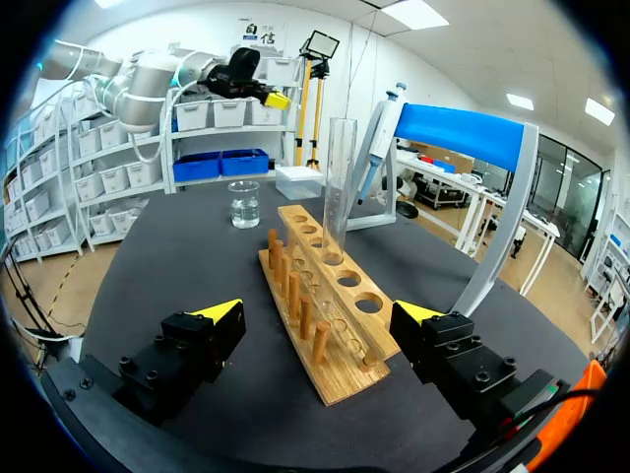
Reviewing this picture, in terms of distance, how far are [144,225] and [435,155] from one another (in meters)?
3.401

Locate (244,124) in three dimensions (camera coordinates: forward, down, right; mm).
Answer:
(1537, -903, -640)

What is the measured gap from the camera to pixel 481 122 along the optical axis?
0.179 metres

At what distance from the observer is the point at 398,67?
2.315m

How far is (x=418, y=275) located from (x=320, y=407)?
255 mm

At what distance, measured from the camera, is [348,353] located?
17.5 cm

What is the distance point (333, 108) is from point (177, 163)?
6.172 ft

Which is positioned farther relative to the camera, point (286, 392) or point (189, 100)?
point (189, 100)

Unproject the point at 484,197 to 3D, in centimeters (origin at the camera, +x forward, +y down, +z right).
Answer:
(125.4, -25.9, 132.0)

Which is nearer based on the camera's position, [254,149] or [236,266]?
[236,266]

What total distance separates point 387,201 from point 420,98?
3.552m

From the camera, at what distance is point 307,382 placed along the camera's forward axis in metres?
0.157

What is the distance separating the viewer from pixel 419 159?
6.533ft

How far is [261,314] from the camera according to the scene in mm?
227

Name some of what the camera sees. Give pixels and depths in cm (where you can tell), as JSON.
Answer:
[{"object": "beaker", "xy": [244, 204]}, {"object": "pipette", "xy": [380, 130], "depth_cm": 29.7}, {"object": "wooden rack", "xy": [330, 330]}, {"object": "clear test tube", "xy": [340, 177]}]

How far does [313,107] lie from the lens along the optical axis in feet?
7.046

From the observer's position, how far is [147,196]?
5.143ft
